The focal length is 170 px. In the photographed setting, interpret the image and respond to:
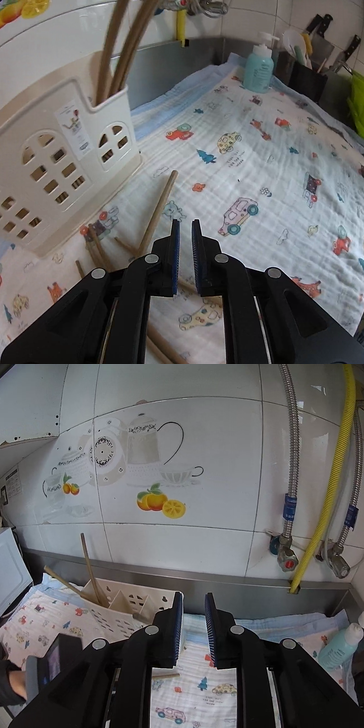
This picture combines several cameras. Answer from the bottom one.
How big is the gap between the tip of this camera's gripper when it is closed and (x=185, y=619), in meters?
0.290

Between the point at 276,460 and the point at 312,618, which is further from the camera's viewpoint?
the point at 312,618

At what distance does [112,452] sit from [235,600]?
410 mm

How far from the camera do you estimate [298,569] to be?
30.7 centimetres

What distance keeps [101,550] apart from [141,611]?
0.737 feet

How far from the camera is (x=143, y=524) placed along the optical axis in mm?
353

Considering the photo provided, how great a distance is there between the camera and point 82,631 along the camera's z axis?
13.65 inches

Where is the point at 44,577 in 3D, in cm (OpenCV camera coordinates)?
(-52.3, 10.9, 49.4)

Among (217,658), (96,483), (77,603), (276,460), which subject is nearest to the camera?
(217,658)

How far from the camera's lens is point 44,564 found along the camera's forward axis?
19.64 inches

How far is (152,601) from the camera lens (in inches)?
12.08

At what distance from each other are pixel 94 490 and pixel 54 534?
24.7 centimetres

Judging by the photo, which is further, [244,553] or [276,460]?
[244,553]

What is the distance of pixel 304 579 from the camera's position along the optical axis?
32.1 centimetres

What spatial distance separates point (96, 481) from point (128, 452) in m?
0.102

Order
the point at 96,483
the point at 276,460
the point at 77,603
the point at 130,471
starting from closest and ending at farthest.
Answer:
the point at 276,460 → the point at 130,471 → the point at 96,483 → the point at 77,603

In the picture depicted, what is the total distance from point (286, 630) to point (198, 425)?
47.5 cm

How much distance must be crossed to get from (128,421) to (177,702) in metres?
0.524

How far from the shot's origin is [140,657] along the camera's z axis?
0.194ft

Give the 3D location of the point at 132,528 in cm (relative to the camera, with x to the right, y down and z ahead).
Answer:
(-10.9, -3.9, 36.4)

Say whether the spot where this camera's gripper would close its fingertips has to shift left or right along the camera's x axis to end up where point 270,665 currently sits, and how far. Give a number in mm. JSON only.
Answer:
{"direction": "right", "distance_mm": 33}

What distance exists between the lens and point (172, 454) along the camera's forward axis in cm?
27.3

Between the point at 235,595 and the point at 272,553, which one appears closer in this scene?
the point at 272,553

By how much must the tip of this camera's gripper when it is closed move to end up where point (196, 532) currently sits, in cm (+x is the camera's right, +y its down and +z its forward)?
(1.9, -7.0, 20.8)

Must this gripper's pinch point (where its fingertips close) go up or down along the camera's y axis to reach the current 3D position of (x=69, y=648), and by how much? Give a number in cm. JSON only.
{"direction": "down", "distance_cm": 6.3}

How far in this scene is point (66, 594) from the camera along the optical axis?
45.9cm

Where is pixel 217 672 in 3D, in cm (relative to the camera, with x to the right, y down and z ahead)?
(6.6, 24.7, 26.5)
